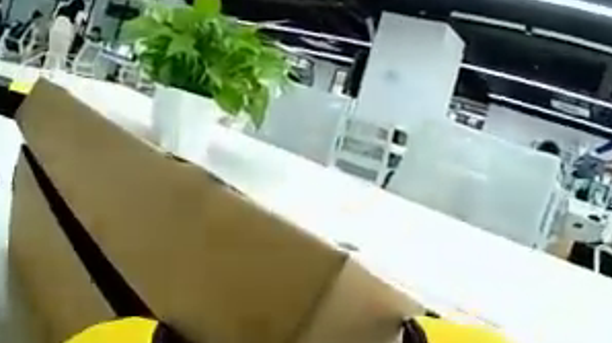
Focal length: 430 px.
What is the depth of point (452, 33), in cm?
520.4
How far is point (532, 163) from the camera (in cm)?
102.2
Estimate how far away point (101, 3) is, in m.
5.111
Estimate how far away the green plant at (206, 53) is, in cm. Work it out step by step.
Real span ≈ 17.0 cm
Edges: (184, 90), (227, 18)
Apparent span = √((227 − 184)² + (90 − 18)²) = 84 px
Depth = focal length × real span ÷ apparent span = 430 × 17.0 ÷ 84 = 87.0 cm
